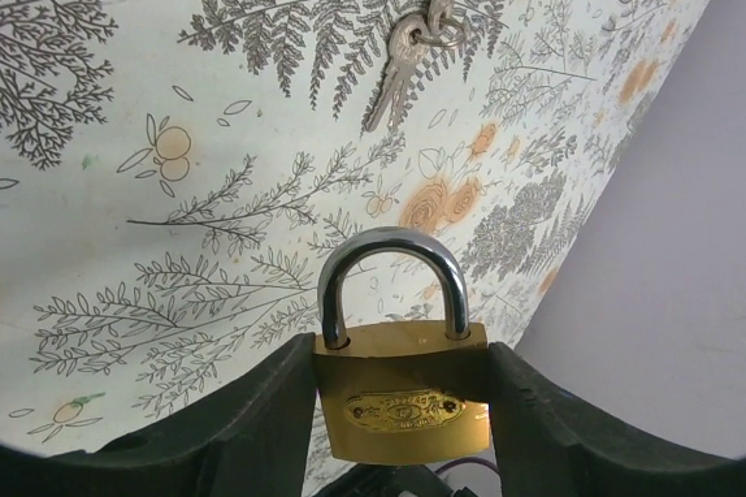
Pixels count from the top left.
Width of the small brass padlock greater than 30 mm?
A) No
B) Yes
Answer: B
